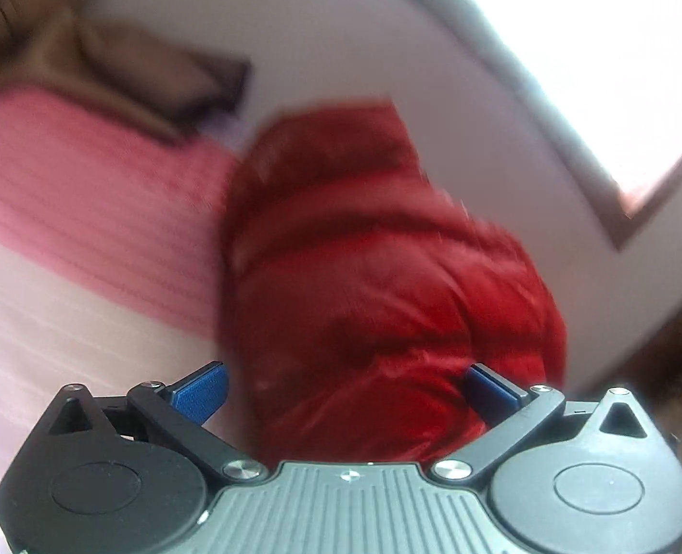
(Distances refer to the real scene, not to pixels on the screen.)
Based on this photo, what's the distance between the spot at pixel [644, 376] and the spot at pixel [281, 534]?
148.2 centimeters
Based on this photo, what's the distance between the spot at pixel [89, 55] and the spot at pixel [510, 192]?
67.0 centimeters
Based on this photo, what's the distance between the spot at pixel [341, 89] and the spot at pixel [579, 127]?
44.7 centimeters
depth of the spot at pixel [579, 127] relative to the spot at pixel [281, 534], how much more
47.5 centimeters
